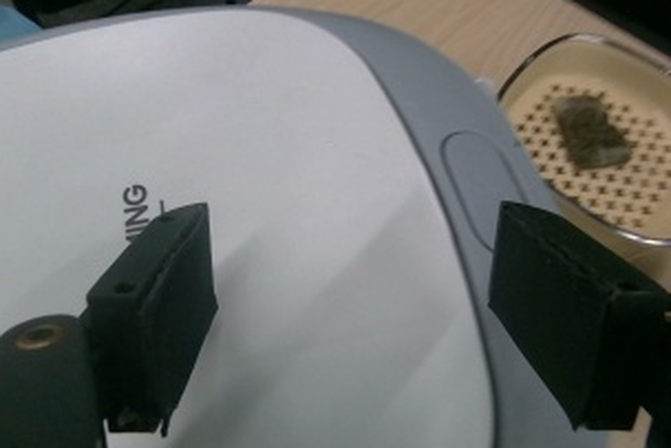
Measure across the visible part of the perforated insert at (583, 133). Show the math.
Physical span ≈ 11.0 cm
Edge pixels: (530, 91), (664, 196)
Span in the image = √((664 - 530)² + (196 - 91)²) = 170 px
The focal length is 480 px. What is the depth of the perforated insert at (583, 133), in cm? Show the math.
Distance from the camera = focal length × physical span / span in the image = 480 × 11.0 / 170 = 31.1 cm
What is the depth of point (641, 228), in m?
0.294
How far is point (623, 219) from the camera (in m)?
0.298
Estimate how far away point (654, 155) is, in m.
0.322
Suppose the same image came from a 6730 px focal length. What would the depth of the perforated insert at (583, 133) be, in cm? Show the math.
Distance from the camera = focal length × physical span / span in the image = 6730 × 11.0 / 170 = 435.5 cm
